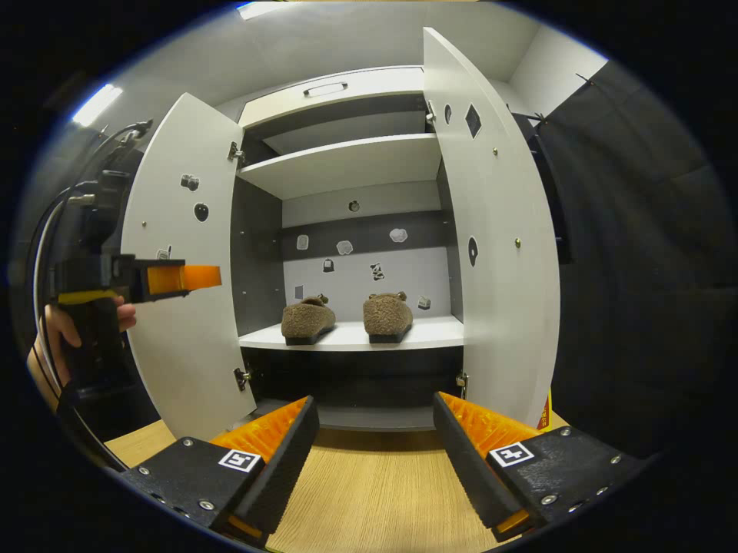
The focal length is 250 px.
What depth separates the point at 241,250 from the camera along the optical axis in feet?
1.695

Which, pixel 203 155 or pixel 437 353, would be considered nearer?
pixel 203 155

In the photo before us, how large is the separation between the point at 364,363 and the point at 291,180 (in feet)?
1.995

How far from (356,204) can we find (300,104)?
1.184 feet

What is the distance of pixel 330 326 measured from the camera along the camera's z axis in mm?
537

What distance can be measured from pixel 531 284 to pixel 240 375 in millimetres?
548

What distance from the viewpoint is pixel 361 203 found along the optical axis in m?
0.672

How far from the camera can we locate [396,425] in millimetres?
388

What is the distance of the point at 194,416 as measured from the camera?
28.3 centimetres

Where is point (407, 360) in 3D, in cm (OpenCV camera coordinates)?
(11.0, 26.9, 65.0)

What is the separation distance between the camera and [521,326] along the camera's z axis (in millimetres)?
170

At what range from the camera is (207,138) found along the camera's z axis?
34.8cm

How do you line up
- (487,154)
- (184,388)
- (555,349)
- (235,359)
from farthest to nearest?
(235,359) > (184,388) > (487,154) > (555,349)

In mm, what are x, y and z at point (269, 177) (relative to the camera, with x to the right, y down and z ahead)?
(-246, -281, 528)

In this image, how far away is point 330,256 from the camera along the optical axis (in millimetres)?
692

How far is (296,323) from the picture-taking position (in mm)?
423

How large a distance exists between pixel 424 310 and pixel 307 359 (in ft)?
1.295

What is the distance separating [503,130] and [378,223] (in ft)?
1.739

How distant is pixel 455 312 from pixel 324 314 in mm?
325

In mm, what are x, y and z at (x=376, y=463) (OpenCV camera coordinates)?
(15, 453, 379)

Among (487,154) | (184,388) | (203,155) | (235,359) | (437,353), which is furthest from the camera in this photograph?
(437,353)

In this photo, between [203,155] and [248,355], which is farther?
[248,355]

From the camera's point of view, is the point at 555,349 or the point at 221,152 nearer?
the point at 555,349
